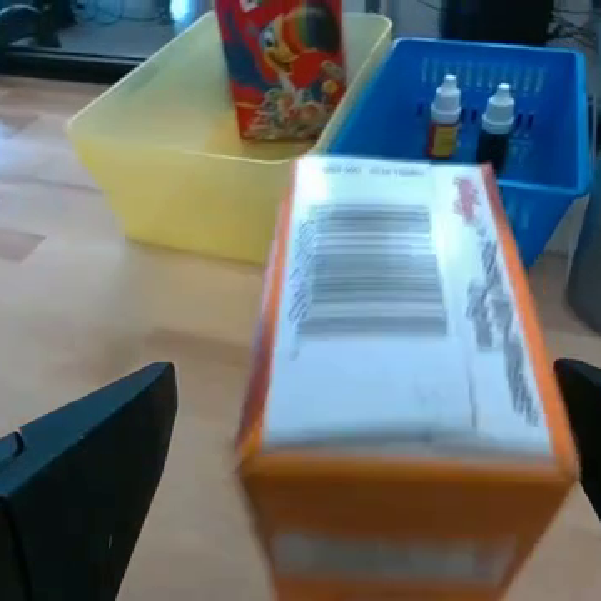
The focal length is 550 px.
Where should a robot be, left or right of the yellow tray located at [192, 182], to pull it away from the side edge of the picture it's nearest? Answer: Right
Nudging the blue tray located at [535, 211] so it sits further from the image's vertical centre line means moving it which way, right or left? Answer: Right
